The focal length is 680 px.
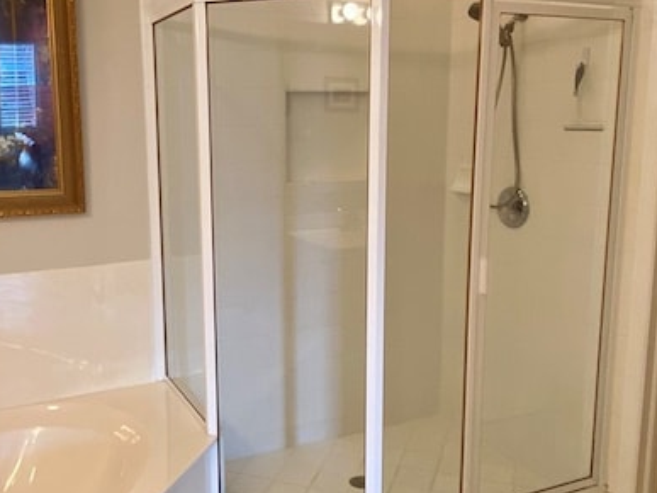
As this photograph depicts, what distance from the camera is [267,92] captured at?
8.54ft

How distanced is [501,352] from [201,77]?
58.0 inches

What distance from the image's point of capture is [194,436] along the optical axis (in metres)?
2.29

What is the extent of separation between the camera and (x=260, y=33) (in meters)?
2.42

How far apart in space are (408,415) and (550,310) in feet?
2.28

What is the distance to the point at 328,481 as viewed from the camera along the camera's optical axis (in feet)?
8.29

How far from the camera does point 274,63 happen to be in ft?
8.39

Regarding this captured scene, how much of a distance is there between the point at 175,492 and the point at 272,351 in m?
0.85

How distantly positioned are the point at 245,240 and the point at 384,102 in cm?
83

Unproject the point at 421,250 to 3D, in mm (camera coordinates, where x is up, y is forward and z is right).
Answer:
(-15, 2625, 346)

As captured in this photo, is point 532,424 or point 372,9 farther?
point 532,424

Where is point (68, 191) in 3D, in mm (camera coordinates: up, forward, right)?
(198, 2350, -928)

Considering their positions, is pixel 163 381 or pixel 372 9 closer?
pixel 372 9

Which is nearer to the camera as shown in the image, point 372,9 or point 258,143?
point 372,9

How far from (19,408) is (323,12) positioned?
1.76 m

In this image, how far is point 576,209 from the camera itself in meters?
2.63

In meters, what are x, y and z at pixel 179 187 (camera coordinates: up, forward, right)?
(0.22, 2.47, -0.55)

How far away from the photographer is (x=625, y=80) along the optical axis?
2.38 meters

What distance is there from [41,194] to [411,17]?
4.53 feet

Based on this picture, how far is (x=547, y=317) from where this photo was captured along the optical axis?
8.94 ft

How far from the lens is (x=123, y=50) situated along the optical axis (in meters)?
2.38
